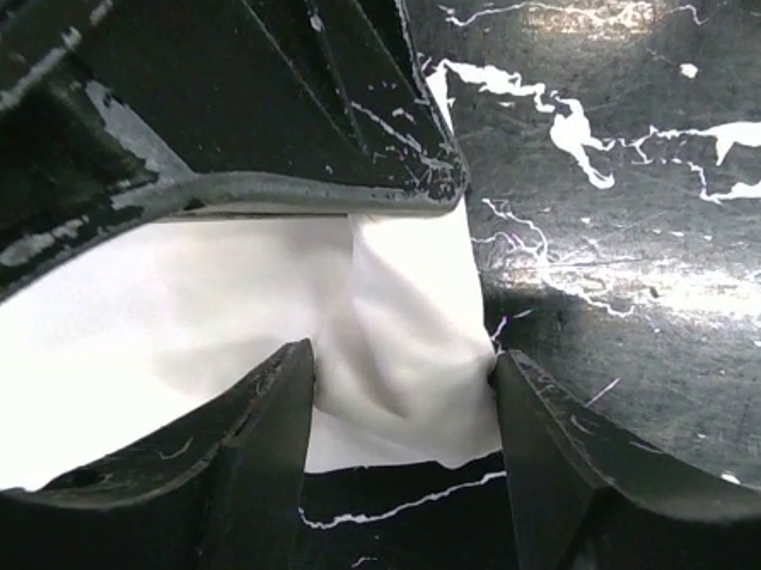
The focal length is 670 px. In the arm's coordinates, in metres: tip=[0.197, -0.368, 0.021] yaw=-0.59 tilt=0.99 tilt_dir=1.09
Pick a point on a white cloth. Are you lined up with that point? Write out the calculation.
White cloth: at (145, 326)
Spot straight below the gripper: (406, 367)
Error right in the picture ≈ -0.065 m
Error up in the picture ≈ 0.008 m
Picture right, in the arm's axes = (cos(yaw), sin(yaw)) = (cos(-0.59), sin(-0.59)) = (0.831, -0.556)
Picture up, in the arm's axes = (-sin(yaw), cos(yaw)) = (0.556, 0.831)
Move = error right × picture right + error up × picture up = -0.065 × (0.831, -0.556) + 0.008 × (0.556, 0.831) = (-0.050, 0.043) m
Target = tip + move = (0.197, -0.368) + (-0.050, 0.043) = (0.147, -0.325) m
Distance to move = √((-0.050)² + 0.043²) = 0.066 m
Lined up (within 0.02 m)? 0.066 ≥ 0.02, so no
